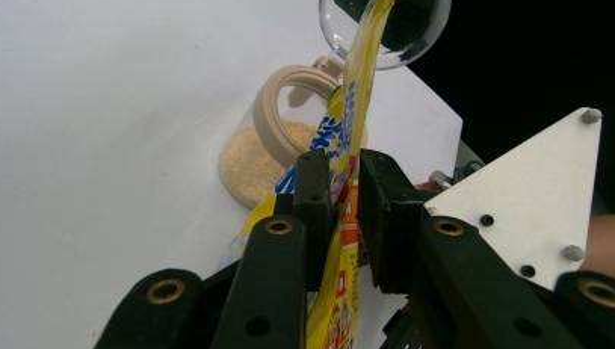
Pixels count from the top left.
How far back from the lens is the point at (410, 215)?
~3.1 inches
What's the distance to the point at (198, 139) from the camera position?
~10.5 inches
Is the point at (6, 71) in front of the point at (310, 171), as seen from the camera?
no
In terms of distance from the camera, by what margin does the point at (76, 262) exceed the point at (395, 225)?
~4.6 inches
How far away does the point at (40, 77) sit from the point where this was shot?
~8.8 inches
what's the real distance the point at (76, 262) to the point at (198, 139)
~4.7 inches
